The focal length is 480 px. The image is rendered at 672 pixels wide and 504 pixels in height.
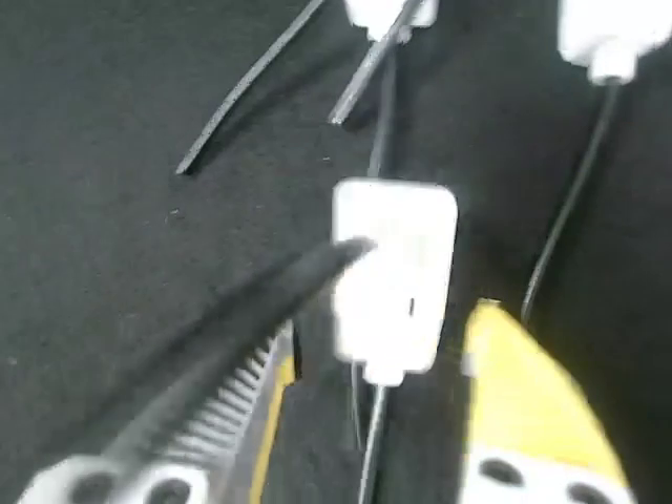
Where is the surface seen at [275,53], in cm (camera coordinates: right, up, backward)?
(-1.8, 6.9, -17.1)

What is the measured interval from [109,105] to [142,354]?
0.092m

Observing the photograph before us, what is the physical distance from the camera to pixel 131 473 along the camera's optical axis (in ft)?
0.238

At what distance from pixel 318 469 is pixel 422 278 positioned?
0.074m

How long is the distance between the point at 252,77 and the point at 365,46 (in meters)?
0.041

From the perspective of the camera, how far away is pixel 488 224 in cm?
15.5

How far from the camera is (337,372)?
0.158 m

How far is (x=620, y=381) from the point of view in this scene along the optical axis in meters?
0.145

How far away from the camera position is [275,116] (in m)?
0.168

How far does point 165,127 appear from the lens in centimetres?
17.4

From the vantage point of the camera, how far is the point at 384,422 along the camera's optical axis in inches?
6.07

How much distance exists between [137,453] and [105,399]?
0.106 meters

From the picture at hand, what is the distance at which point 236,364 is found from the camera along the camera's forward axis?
102mm

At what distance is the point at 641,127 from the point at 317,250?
0.109 meters

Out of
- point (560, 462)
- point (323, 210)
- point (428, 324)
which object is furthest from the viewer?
point (323, 210)

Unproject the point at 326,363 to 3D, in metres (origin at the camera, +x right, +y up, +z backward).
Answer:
(0.000, -0.039, -0.158)

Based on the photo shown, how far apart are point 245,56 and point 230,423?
13.2 cm

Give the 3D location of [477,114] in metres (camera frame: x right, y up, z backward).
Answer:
(0.050, 0.043, -0.158)

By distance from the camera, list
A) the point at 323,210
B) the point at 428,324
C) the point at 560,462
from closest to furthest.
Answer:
the point at 560,462
the point at 428,324
the point at 323,210

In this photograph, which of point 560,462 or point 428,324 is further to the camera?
point 428,324

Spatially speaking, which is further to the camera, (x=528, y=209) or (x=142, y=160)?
(x=142, y=160)

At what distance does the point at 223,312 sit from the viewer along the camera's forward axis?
0.165 metres

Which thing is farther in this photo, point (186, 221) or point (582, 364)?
point (186, 221)
